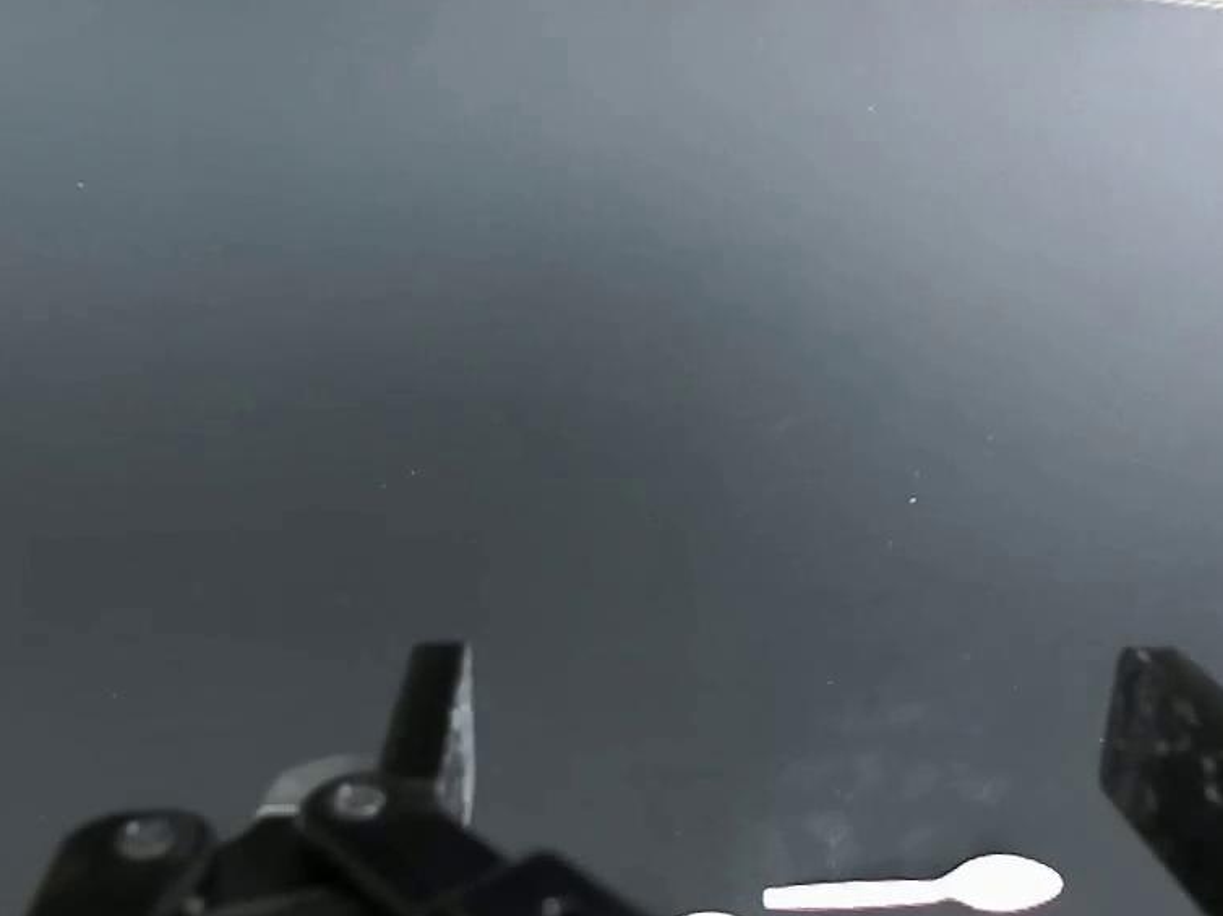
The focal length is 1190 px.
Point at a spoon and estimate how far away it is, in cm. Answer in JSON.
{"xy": [996, 881], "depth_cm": 61.0}
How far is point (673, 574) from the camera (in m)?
0.549
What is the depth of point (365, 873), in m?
0.105
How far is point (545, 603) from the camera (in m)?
0.554
